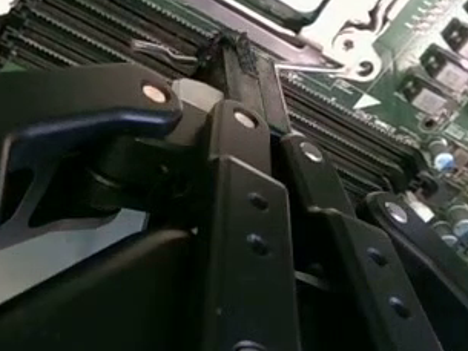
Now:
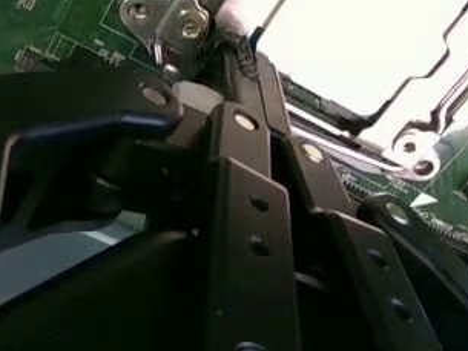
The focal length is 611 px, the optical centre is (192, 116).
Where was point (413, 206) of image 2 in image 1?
[357, 107]
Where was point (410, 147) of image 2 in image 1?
[349, 45]
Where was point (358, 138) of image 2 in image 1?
[300, 36]
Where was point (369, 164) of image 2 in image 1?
[311, 63]
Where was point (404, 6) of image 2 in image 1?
out of view
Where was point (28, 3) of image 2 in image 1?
out of view
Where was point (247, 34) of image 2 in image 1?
out of view
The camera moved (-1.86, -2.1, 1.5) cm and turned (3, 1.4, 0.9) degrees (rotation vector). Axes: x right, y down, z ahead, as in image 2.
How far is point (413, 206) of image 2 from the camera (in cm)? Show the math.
In image 1: (357, 107)
Lens distortion: small
Corrected for the turn = (357, 107) rotated by (-3, -1.4, -0.9) degrees = (341, 136)
Shift in x = 341 − 413 = -72 px
Pixels from centre = 341 − 192 = 149 px
Depth = (focal length × move right − pixels from centre × move ahead) ÷ shift = (611 × (-1.86) − 149 × 1.5) ÷ (-72) = (-1136.46 − 223.5) ÷ (-72) = -1359.96 ÷ (-72) = 18.9 cm
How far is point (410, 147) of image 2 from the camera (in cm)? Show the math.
In image 1: (349, 45)
Lens distortion: small
Corrected for the turn = (349, 45) rotated by (-3, -1.4, -0.9) degrees = (332, 75)
Shift in x = 332 − 410 = -78 px
Pixels from centre = 332 − 192 = 140 px
Depth = (focal length × move right − pixels from centre × move ahead) ÷ shift = (611 × (-1.86) − 140 × 1.5) ÷ (-78) = (-1136.46 − 210) ÷ (-78) = -1346.46 ÷ (-78) = 17.3 cm
